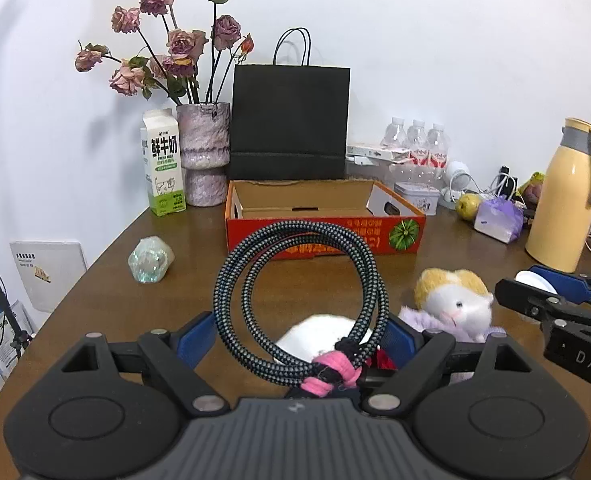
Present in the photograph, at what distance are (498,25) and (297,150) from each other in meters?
0.777

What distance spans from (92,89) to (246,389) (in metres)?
0.859

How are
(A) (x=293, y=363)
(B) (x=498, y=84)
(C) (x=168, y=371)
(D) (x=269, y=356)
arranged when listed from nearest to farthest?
(C) (x=168, y=371) → (A) (x=293, y=363) → (D) (x=269, y=356) → (B) (x=498, y=84)

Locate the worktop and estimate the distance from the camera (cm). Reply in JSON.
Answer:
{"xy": [110, 280], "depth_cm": 38.9}

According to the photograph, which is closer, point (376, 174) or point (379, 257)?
point (379, 257)

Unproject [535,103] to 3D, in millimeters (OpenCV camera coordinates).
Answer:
(801, -459, 682)

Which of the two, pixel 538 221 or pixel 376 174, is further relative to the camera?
pixel 376 174

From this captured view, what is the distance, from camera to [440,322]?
264 millimetres

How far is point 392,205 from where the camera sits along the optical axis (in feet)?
1.915

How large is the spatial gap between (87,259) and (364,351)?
3.413 feet

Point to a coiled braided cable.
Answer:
[299, 292]

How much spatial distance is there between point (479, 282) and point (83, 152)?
3.244ft

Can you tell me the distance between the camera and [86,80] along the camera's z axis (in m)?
0.609

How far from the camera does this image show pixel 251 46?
449 millimetres

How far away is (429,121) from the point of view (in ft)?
2.370

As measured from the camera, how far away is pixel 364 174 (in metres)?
0.682

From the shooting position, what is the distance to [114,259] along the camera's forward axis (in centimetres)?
44.4

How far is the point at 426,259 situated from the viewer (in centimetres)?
48.2

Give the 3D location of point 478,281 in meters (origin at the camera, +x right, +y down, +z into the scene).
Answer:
(0.230, 0.052, 0.325)
